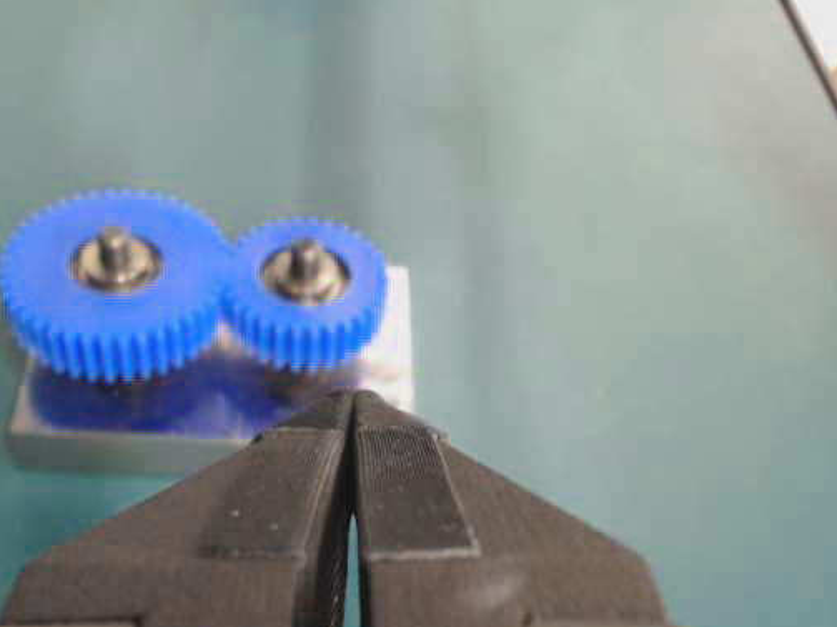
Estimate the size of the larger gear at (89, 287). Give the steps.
Physical size ≈ 7.8 cm
Endpoints: (0, 287), (218, 287)
Apparent size = 218 − 0 = 218 px
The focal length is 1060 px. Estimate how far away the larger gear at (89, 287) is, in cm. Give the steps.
Distance = focal length × physical size / apparent size = 1060 × 7.8 / 218 = 37.9 cm
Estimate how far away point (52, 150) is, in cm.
54.1
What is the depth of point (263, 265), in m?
0.403
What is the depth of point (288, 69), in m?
0.610
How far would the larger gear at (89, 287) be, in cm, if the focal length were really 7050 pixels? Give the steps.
Distance = focal length × physical size / apparent size = 7050 × 7.8 / 218 = 252.2 cm
